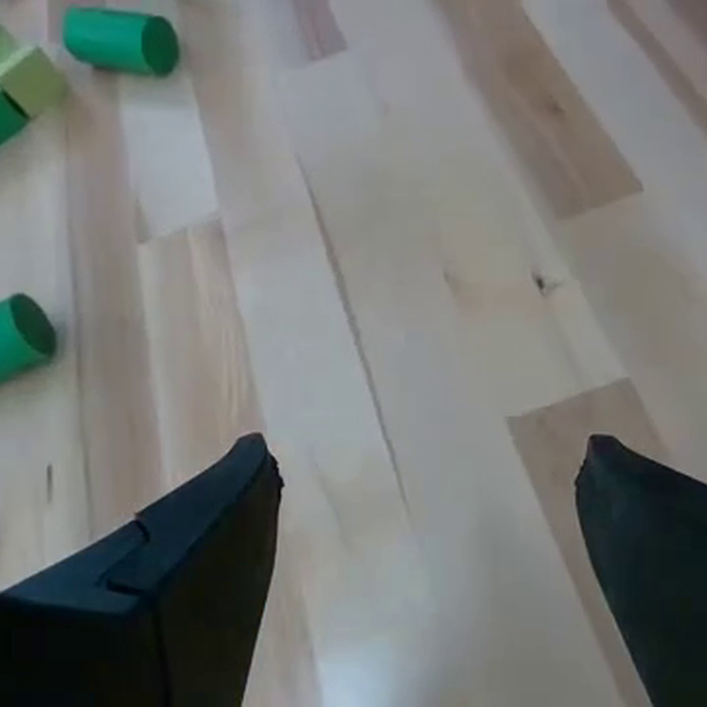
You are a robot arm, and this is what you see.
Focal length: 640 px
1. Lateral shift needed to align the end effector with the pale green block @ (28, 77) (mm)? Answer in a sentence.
With respect to the gripper tips, the lateral displacement of the pale green block @ (28, 77) is 203 mm to the left.
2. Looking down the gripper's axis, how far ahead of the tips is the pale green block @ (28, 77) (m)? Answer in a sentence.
For the fingertips to be even with the pale green block @ (28, 77), the arm must advance 0.293 m.
